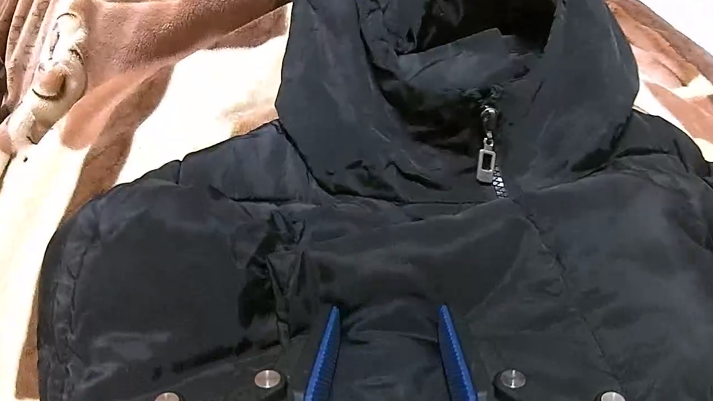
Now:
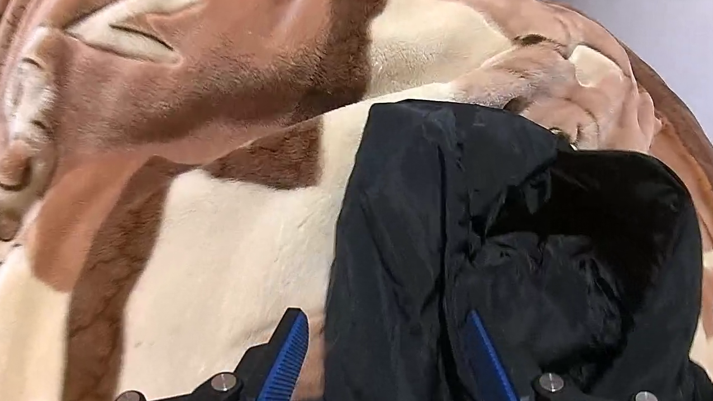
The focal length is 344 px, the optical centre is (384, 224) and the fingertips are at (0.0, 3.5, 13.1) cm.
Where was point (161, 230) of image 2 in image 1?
[168, 87]
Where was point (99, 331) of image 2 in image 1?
[110, 151]
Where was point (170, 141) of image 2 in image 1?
[174, 54]
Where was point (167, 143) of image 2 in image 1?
[172, 56]
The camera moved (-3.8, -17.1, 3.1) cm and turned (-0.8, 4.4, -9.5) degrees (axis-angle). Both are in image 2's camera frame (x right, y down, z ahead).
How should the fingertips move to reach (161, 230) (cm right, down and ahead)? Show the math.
In image 1: (168, 87)
Lens distortion: too large to triangulate
Depth ≈ 21.1 cm
Right of the camera ≈ -16.2 cm
Down from the camera ≈ 0.5 cm
From the fingertips = (right, down, depth) − fingertips = (-16.2, 0.5, 21.1) − (0.0, 3.5, 13.1) = (-16.2, -3.0, 8.0) cm
Between the fingers? no
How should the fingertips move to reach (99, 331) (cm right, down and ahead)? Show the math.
In image 1: (110, 151)
Lens distortion: too large to triangulate
Depth ≈ 16.4 cm
Right of the camera ≈ -19.3 cm
Down from the camera ≈ 7.3 cm
From the fingertips = (right, down, depth) − fingertips = (-19.3, 7.3, 16.4) − (0.0, 3.5, 13.1) = (-19.3, 3.8, 3.3) cm
Between the fingers? no
